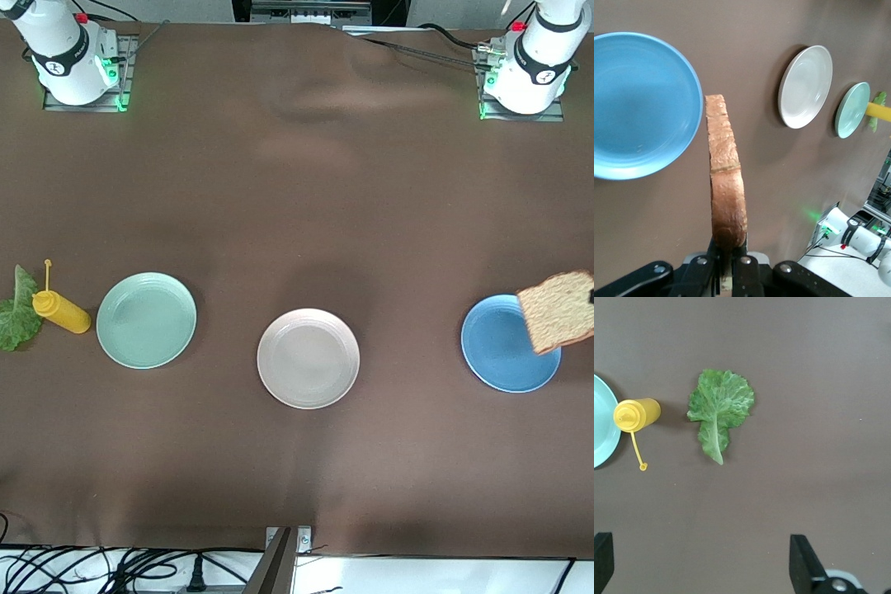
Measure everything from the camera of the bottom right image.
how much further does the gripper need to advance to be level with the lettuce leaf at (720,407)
39.6 cm ahead.
